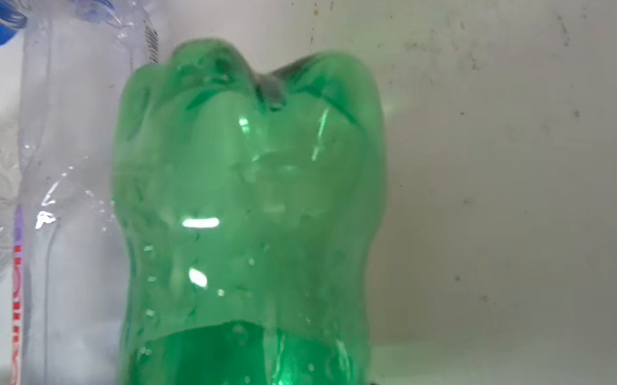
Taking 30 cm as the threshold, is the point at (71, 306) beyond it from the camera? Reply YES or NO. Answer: NO
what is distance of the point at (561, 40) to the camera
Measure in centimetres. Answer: 14.5 cm
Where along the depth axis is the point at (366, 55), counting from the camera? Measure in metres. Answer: 0.161 m
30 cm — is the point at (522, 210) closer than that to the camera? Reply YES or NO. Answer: YES
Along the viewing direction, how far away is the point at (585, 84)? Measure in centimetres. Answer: 14.3 cm
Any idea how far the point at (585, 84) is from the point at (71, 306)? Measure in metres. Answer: 0.178 m
